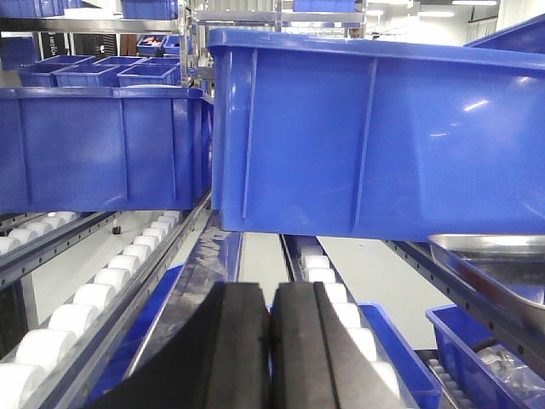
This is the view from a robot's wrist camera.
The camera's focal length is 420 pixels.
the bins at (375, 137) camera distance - 14.5 inches
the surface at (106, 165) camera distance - 22.6 inches
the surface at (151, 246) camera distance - 20.1 inches
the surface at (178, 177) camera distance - 23.4 inches
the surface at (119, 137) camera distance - 22.4 inches
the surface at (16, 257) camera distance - 19.6 inches
